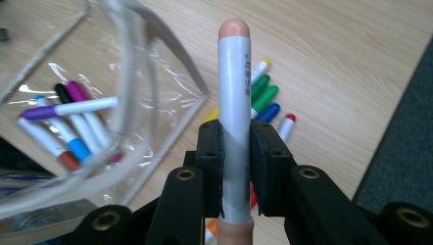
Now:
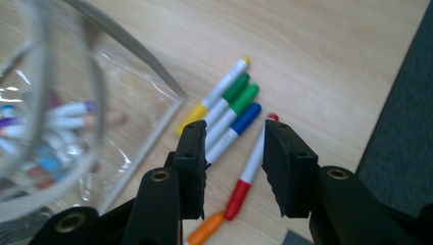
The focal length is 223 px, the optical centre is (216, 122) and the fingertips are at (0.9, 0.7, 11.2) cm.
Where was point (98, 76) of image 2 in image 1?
[153, 77]
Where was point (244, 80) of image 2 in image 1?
[265, 81]
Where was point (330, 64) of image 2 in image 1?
[346, 70]
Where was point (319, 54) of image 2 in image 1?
[335, 59]
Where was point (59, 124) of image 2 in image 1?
[88, 114]
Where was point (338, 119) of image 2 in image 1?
[351, 122]
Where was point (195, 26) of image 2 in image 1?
[219, 26]
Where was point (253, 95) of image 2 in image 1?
[273, 95]
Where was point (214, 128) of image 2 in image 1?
[236, 125]
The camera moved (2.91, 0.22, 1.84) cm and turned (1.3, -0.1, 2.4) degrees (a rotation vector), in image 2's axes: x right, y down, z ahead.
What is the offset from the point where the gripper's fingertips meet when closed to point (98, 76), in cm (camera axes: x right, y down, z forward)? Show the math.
Same point in image 1: (153, 77)
Lens distortion: small
Without the rotation = (153, 77) rotated by (-1.3, 0.1, -2.4) degrees = (152, 85)
Parallax in x = 152 − 98 = 54 px
Pixels from centre = 152 − 216 = -64 px
Depth = (focal length × move right − pixels from centre × move ahead) / parallax = (223 × 2.91 − (-64) × 1.84) / 54 = (648.93 − (-117.76)) / 54 = 766.69 / 54 = 14.2 cm
Right of the camera = (x − centre x) × depth / focal length = (98 − 216) × 14.2 / 223 = -7.5 cm
Down from the camera = (y − centre y) × depth / focal length = (76 − 122) × 14.2 / 223 = -2.9 cm
Offset = (right, down, depth) − fingertips = (-7.5, -2.9, 14.2) − (0.9, 0.7, 11.2) = (-8.4, -3.6, 3.0) cm
Between the fingers? no
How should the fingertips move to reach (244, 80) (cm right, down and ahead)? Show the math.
Same point in image 1: (265, 81)
Lens distortion: small
Without the rotation = (265, 81) rotated by (-1.3, 0.1, -2.4) degrees = (264, 84)
Parallax in x = 264 − 244 = 20 px
Pixels from centre = 264 − 216 = 48 px
Depth = (focal length × move right − pixels from centre × move ahead) / parallax = (223 × 2.91 − 48 × 1.84) / 20 = (648.93 − 88.32) / 20 = 560.61 / 20 = 28.0 cm
Right of the camera = (x − centre x) × depth / focal length = (244 − 216) × 28.0 / 223 = 3.5 cm
Down from the camera = (y − centre y) × depth / focal length = (80 − 122) × 28.0 / 223 = -5.3 cm
Offset = (right, down, depth) − fingertips = (3.5, -5.3, 28.0) − (0.9, 0.7, 11.2) = (2.6, -6.0, 16.8) cm
Between the fingers? no
